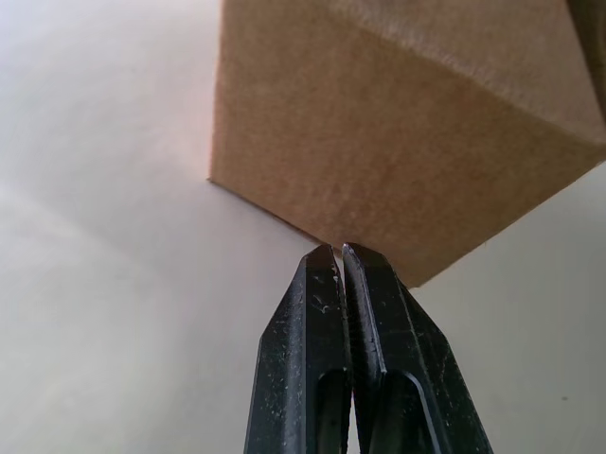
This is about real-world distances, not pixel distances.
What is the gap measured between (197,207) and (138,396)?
1.88 inches

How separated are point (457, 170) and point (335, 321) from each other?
0.04m

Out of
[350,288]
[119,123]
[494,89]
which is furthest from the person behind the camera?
[119,123]

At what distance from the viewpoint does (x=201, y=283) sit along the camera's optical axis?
0.09 meters

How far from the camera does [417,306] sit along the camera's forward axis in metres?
0.07

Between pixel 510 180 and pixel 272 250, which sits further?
pixel 272 250

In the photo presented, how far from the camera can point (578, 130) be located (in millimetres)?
56

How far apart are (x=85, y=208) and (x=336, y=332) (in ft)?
0.24

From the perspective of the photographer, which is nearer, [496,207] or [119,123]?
[496,207]

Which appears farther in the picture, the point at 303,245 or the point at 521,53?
the point at 303,245

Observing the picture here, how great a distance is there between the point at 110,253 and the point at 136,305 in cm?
1.5

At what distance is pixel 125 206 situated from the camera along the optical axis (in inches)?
3.86

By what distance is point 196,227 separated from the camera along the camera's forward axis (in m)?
0.10

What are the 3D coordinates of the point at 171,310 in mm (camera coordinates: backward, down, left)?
(-89, 21, 31)

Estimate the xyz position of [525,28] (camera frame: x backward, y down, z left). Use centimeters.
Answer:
(-6.5, -3.5, -4.0)

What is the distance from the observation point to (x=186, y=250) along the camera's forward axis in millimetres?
96

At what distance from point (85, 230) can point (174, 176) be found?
27 mm

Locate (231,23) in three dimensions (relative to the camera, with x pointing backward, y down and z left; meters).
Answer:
(-0.061, -0.033, 0.012)

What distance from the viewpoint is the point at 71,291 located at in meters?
0.09

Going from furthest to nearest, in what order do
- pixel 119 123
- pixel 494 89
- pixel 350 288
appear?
pixel 119 123
pixel 350 288
pixel 494 89

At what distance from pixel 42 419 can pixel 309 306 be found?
60mm

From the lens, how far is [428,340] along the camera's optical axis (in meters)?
0.06

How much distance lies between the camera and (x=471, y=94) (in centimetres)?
5.6
